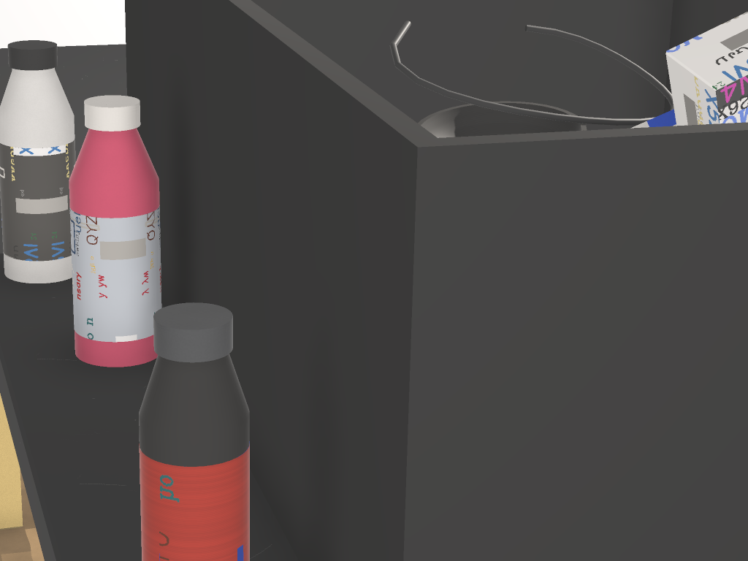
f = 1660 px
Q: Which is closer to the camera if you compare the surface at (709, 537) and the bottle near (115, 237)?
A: The surface at (709, 537).
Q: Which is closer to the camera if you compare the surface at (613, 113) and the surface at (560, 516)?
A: The surface at (560, 516).
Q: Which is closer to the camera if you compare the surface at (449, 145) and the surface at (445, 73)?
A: The surface at (449, 145).
